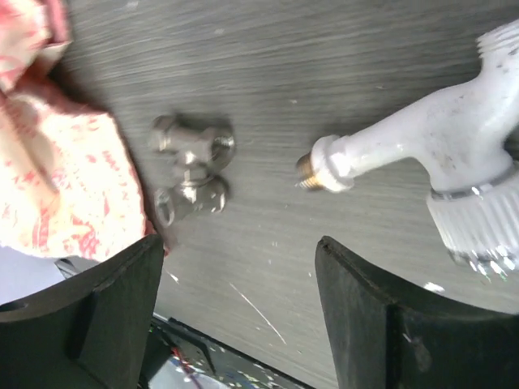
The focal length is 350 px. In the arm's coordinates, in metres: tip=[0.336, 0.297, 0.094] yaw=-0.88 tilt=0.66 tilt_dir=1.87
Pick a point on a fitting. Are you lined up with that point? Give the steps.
Fitting: at (487, 202)
Where the gripper would land if lowered straight down: (296, 183)
Error right in the picture ≈ 0.080 m
Error up in the picture ≈ 0.029 m (as if seen from straight overhead; perspective puts the point's pixel below the landing spot)
Picture right, in the arm's axes = (cos(yaw), sin(yaw)) = (cos(-0.88), sin(-0.88)) = (0.637, -0.771)
Picture up, in the arm's axes = (-sin(yaw), cos(yaw)) = (0.771, 0.637)
Move = error right × picture right + error up × picture up = 0.080 × (0.637, -0.771) + 0.029 × (0.771, 0.637) = (0.073, -0.043) m
Goal = tip + move = (0.336, 0.297) + (0.073, -0.043) = (0.409, 0.254) m
Distance to move = √(0.073² + (-0.043)²) = 0.085 m
Lined up (within 0.02 m)? 0.085 ≥ 0.02, so no
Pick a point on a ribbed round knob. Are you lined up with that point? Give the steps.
Ribbed round knob: at (497, 226)
Where the gripper would land if lowered straight down: (296, 183)
Error right in the picture ≈ 0.085 m
Error up in the picture ≈ 0.023 m (as if seen from straight overhead; perspective puts the point's pixel below the landing spot)
Picture right, in the arm's axes = (cos(yaw), sin(yaw)) = (cos(-0.88), sin(-0.88)) = (0.637, -0.771)
Picture up, in the arm's axes = (-sin(yaw), cos(yaw)) = (0.771, 0.637)
Move = error right × picture right + error up × picture up = 0.085 × (0.637, -0.771) + 0.023 × (0.771, 0.637) = (0.072, -0.051) m
Goal = tip + move = (0.336, 0.297) + (0.072, -0.051) = (0.408, 0.246) m
Distance to move = √(0.072² + (-0.051)²) = 0.088 m
Lined up (within 0.02 m)? 0.088 ≥ 0.02, so no
